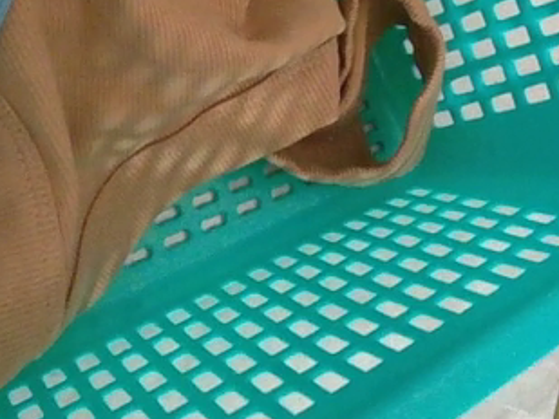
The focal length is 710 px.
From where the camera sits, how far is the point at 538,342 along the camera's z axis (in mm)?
185

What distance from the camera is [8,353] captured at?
17.9cm

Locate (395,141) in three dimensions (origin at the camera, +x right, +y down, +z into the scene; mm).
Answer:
(44, -27, 276)

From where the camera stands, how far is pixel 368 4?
0.772 ft

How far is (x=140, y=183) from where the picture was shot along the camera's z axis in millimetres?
188

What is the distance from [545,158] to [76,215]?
16.1 cm

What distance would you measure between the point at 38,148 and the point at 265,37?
0.070m

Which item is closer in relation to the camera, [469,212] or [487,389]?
[487,389]

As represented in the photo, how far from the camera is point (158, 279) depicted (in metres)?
0.246

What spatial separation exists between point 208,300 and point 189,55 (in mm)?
94

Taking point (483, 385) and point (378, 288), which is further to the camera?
point (378, 288)

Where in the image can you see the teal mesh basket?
(511, 147)

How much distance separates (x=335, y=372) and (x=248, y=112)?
7.2 centimetres

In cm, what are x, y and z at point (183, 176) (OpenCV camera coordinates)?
(-2.7, -0.9, 19.7)

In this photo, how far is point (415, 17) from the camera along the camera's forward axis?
23.3 centimetres

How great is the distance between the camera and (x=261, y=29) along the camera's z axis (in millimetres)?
193

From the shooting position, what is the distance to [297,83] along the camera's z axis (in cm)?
21.3
